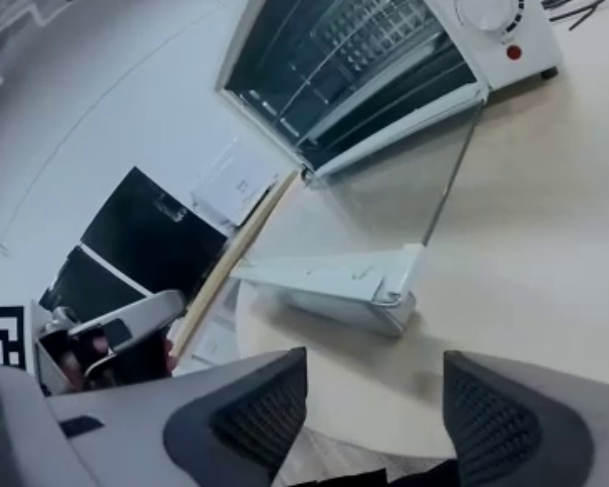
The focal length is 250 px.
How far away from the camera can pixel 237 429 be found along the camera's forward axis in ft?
0.22

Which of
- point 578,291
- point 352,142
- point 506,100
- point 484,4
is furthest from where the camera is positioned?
point 352,142

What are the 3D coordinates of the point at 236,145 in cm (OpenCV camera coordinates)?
(-31.4, -42.2, 109.3)

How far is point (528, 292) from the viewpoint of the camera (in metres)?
0.11

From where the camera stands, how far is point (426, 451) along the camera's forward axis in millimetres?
111

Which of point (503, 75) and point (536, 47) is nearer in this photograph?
point (536, 47)

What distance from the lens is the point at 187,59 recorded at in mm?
1942

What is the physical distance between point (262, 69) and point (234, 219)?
0.80m

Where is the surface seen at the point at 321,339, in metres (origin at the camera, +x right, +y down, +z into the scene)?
(0.014, 0.098, 0.255)

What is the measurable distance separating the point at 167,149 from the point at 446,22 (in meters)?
2.26

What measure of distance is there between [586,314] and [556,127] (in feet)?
0.51

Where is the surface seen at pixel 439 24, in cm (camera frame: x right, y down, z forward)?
(10.3, -18.9, 14.9)

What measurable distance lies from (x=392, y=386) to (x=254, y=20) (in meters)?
0.40

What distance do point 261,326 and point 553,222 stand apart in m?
0.40

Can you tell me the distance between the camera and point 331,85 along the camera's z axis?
1.567ft

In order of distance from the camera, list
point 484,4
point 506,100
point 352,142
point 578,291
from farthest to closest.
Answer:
point 352,142 > point 506,100 > point 484,4 > point 578,291

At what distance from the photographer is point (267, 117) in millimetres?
420

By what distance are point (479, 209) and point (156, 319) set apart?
28.1 centimetres

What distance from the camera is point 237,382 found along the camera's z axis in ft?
0.26

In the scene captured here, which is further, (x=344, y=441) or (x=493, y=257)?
(x=344, y=441)

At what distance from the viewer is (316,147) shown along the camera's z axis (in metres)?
0.43

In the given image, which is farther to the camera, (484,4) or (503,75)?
(503,75)

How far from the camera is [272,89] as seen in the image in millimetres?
422
